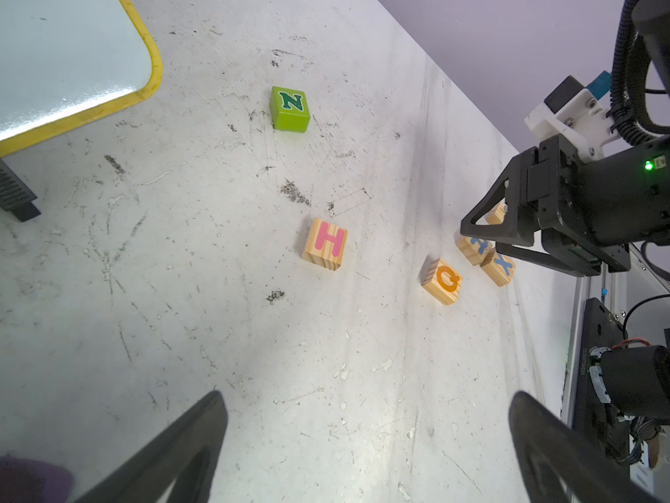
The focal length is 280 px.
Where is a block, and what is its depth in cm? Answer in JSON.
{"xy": [287, 102], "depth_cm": 24.7}
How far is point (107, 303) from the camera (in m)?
0.158
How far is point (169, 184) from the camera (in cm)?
19.6
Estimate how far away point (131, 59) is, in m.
0.170
